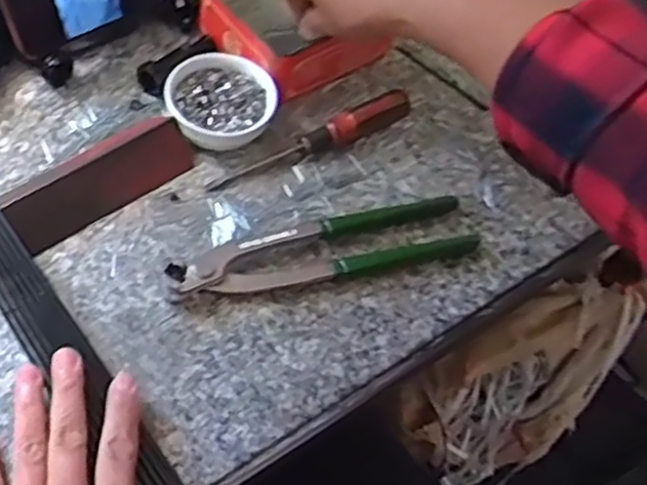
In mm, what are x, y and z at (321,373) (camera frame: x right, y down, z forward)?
(-3, 75, 413)

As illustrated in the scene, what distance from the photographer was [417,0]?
409 millimetres

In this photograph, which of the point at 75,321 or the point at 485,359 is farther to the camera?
the point at 485,359

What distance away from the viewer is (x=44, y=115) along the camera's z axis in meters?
0.463

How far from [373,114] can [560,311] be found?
0.538 m

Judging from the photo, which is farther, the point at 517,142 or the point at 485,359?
the point at 485,359

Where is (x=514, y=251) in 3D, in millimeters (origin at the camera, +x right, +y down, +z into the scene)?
(118, 6, 492)

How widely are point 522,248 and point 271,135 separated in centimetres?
17.9

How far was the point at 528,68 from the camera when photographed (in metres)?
0.383

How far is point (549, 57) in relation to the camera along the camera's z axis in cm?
37.2

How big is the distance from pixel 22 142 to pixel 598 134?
338mm

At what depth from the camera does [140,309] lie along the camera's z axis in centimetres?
40.5

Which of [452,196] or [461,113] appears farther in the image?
[461,113]

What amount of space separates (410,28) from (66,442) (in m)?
0.288

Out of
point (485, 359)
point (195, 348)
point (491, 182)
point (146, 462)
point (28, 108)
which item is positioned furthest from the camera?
point (485, 359)

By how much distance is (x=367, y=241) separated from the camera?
0.470 meters

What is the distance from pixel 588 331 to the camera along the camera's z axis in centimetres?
94.8

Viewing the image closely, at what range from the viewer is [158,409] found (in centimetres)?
37.7

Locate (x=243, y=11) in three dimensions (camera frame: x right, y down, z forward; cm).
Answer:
(-6.6, -18.9, 57.7)

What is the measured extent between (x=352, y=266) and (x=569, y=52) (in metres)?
0.162

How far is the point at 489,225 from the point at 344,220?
0.327 feet

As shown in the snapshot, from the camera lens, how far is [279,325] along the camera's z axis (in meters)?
0.422

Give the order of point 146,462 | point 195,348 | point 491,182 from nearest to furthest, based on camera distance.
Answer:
point 146,462 < point 195,348 < point 491,182
